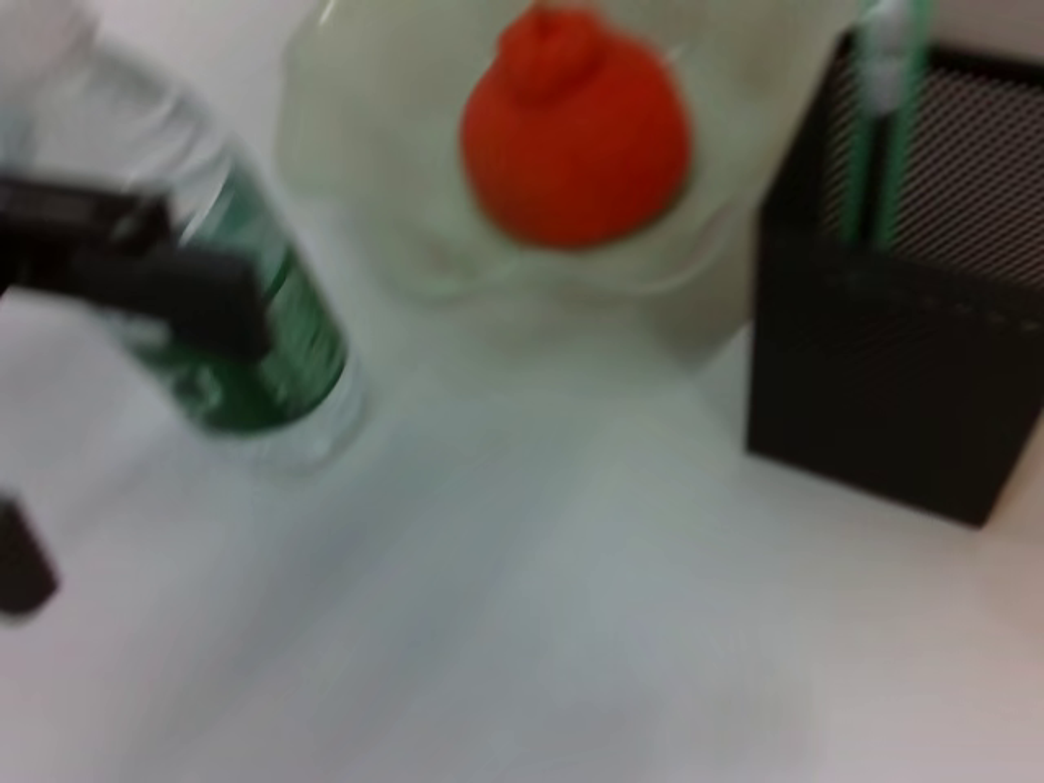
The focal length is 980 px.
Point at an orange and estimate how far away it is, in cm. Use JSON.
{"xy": [570, 132], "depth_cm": 33.5}
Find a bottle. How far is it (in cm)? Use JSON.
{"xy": [300, 349], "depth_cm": 29.6}
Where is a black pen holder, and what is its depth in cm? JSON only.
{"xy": [915, 376], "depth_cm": 24.4}
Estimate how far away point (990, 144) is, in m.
0.26
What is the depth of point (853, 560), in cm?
28.7
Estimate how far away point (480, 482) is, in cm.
32.0
